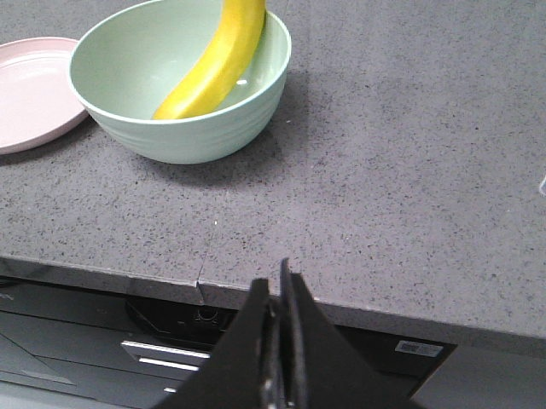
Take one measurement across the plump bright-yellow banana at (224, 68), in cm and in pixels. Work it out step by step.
True size ≈ 4.3 cm
Endpoints: (201, 54), (239, 78)
Apparent size = √((239 − 201)² + (78 − 54)²) = 45 px
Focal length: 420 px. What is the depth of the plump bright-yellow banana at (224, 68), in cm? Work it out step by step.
Distance = focal length × true size ÷ apparent size = 420 × 4.3 ÷ 45 = 40.1 cm
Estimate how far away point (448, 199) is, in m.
0.378
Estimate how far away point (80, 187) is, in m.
0.405
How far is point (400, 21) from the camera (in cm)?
57.1
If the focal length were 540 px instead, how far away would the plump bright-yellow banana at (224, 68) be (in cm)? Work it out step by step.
Distance = focal length × true size ÷ apparent size = 540 × 4.3 ÷ 45 = 51.6 cm
